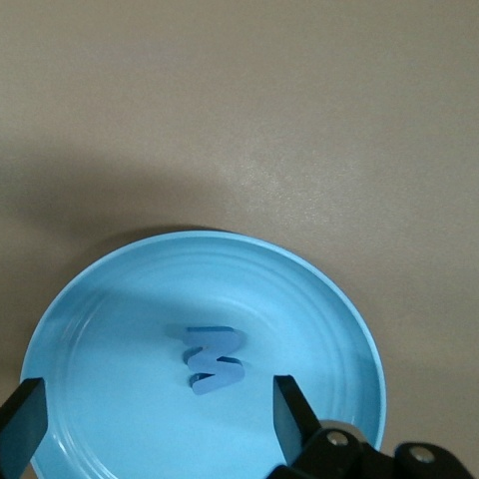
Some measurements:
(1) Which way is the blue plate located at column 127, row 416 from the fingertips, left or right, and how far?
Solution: Something like 23 mm left.
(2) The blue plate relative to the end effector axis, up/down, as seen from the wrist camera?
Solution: Offset is 52 mm down.
